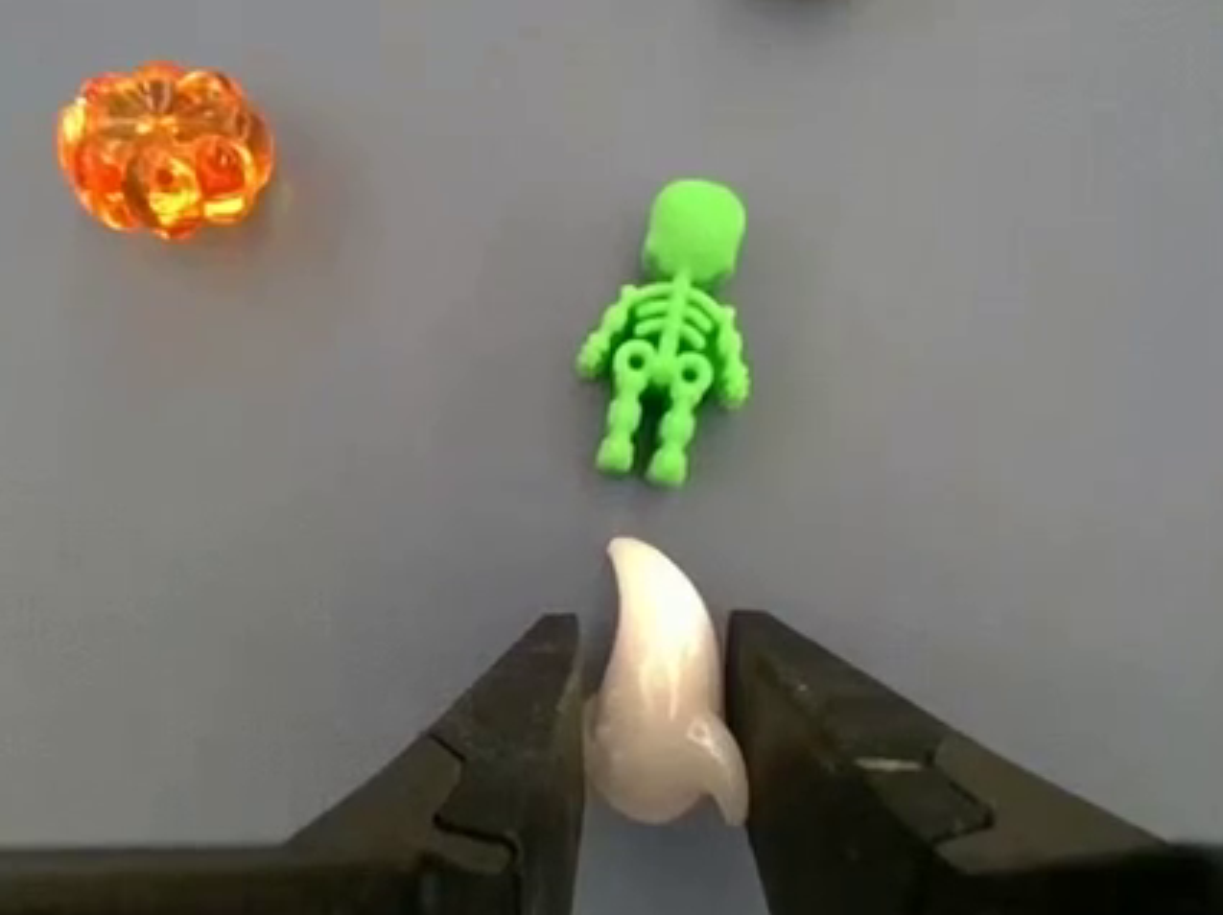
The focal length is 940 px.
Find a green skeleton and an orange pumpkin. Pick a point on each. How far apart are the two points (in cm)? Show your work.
Green skeleton: pixel (671, 326), depth ≈ 10.6 cm
Orange pumpkin: pixel (162, 148), depth ≈ 10.5 cm
Gap in the image plane ≈ 6.1 cm
Depth gap = 10.6 − 10.5 = 0.1 cm
Total distance = √(gap in the image plane² + depth gap²) = √(6.1² + 0.1²) = 6.1 cm
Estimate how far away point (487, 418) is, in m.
0.117
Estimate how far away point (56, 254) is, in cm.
12.0
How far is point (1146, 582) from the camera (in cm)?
11.4
